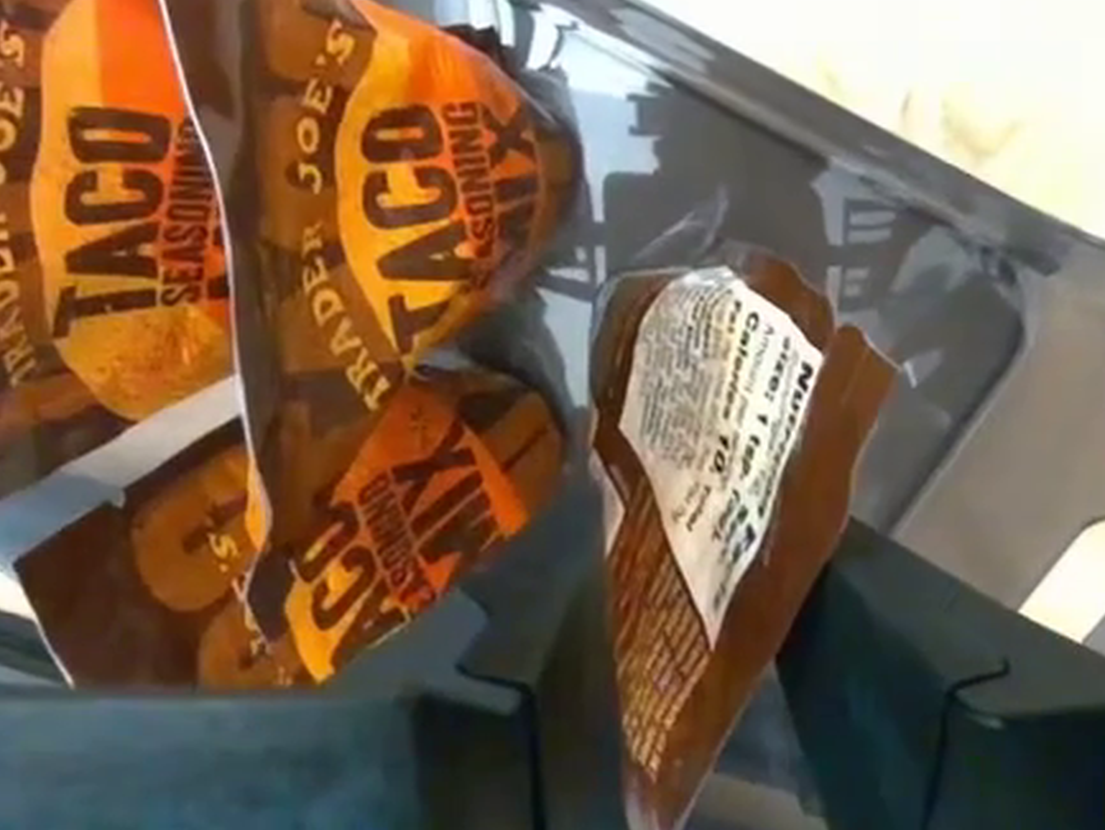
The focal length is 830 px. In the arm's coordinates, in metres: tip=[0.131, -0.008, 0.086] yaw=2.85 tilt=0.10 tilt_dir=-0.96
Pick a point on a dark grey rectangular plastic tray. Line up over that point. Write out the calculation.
Dark grey rectangular plastic tray: at (1103, 404)
Going straight down, the gripper lands at: (672, 350)
Error right in the image ≈ 0.103 m
Error up in the image ≈ -0.011 m
Image right, in the arm's axes = (cos(yaw), sin(yaw)) = (cos(2.85), sin(2.85)) = (-0.958, 0.287)
Image up, in the arm's axes = (-sin(yaw), cos(yaw)) = (-0.287, -0.958)
Move = error right × image right + error up × image up = 0.103 × (-0.958, 0.287) + (-0.011) × (-0.287, -0.958) = (-0.096, 0.040) m
Goal = tip + move = (0.131, -0.008) + (-0.096, 0.040) = (0.035, 0.032) m
Length of the move = √((-0.096)² + 0.040²) = 0.104 m
Lined up before moving (within 0.02 m)? 0.104 ≥ 0.02, so no
